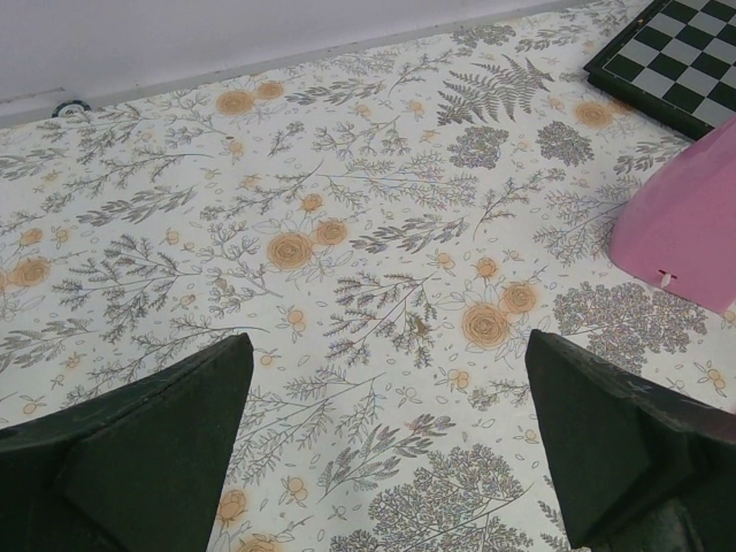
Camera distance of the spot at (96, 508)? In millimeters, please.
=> About 75 millimeters
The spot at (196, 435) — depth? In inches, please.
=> About 4.4 inches
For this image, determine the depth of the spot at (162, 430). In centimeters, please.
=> About 9.5 centimeters
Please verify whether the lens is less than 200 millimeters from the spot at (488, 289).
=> No
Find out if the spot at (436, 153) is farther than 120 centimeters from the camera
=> No
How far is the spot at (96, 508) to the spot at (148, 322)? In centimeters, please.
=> About 36.5 centimeters
